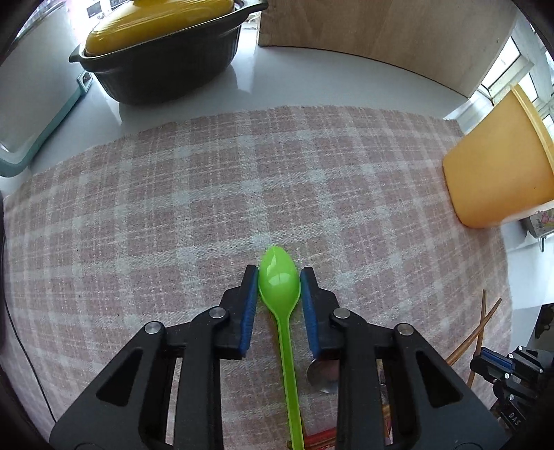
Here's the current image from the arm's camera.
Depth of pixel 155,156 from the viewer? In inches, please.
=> Looks like 5.5 inches.
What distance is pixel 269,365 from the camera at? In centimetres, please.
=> 11.2 centimetres.
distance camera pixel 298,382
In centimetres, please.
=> Looks like 11.0 centimetres.
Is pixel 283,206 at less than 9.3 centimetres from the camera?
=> No.
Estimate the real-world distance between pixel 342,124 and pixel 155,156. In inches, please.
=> Somewhere around 6.3 inches.
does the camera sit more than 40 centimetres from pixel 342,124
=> No.
